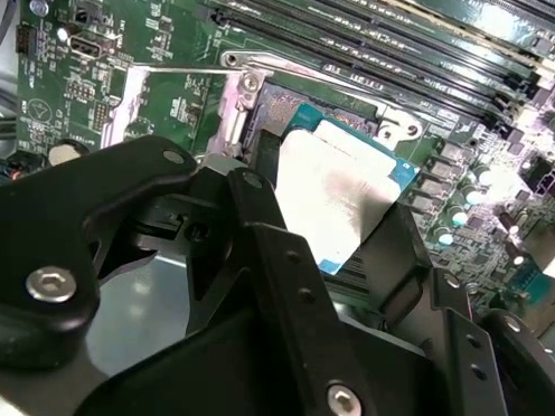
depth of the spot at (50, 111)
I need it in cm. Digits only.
22.9
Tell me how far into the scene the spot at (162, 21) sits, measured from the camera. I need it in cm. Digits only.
20.2
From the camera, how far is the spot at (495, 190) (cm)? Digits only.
23.2
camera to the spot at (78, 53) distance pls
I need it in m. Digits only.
0.208
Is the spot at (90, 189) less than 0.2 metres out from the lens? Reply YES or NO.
YES.
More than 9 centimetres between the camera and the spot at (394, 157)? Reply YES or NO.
YES.
